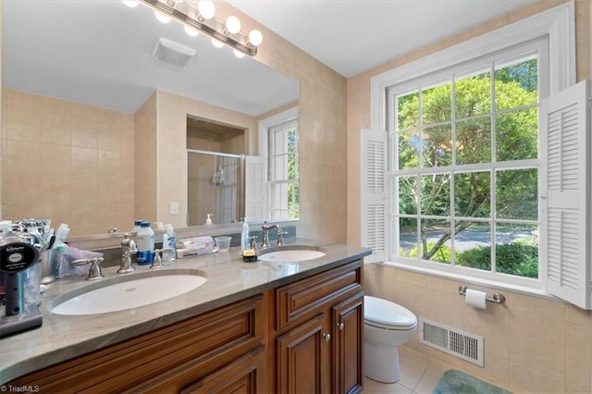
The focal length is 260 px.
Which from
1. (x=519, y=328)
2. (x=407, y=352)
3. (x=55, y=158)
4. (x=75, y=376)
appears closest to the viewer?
(x=75, y=376)

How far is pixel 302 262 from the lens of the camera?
1.23 meters

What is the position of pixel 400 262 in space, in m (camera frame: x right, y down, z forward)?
(0.89, 0.56, 2.18)

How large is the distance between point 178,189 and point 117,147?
0.32 metres

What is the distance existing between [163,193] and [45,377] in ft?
2.88

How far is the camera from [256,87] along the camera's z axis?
1.74 m

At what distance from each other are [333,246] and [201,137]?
1.03 m

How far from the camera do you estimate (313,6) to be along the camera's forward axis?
5.16 ft

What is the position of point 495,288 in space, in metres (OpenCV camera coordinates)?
(1.29, 0.59, 1.66)

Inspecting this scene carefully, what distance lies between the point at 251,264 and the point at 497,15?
7.12ft

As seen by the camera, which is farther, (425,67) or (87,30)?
(425,67)

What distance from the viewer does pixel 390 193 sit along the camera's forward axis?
226 centimetres

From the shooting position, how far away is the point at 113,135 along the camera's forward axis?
44.8 inches

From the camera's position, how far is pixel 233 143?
1.61m

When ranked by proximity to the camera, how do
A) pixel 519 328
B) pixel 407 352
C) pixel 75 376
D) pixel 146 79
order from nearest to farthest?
pixel 75 376 < pixel 146 79 < pixel 519 328 < pixel 407 352

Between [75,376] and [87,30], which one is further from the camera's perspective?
[87,30]

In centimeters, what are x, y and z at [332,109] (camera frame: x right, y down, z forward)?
(33, -79, 230)

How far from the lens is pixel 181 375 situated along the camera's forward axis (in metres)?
0.71

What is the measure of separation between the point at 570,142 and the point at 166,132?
7.03 feet

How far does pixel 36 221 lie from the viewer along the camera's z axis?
0.94 m

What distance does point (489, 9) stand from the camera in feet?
5.27

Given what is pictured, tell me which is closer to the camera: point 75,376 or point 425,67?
point 75,376

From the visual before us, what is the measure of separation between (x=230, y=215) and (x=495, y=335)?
1.86 m
